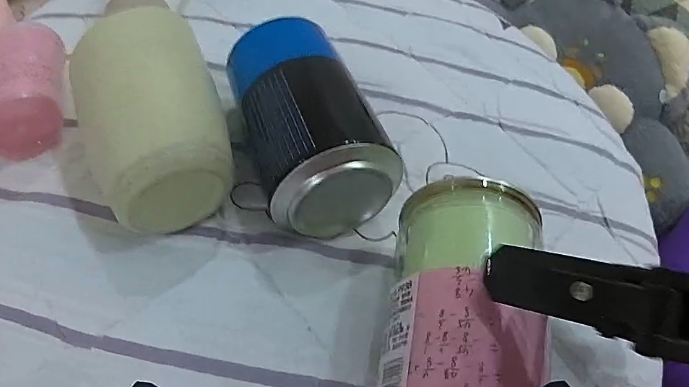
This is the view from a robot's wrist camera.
<question>To look directly at the pink cup at column 19, row 102, should a person facing the camera head-on turn left or right?</question>
<answer>right</answer>
<question>If you nudge a selection box from the pink cup at column 19, row 102 to the pale green cup at column 156, row 123 on this image using arrow keys, do you press left or right?</question>
<answer>right</answer>
<question>Would turning the camera right reduce the error in centring the pale green cup at column 156, row 123?</question>
<answer>no</answer>
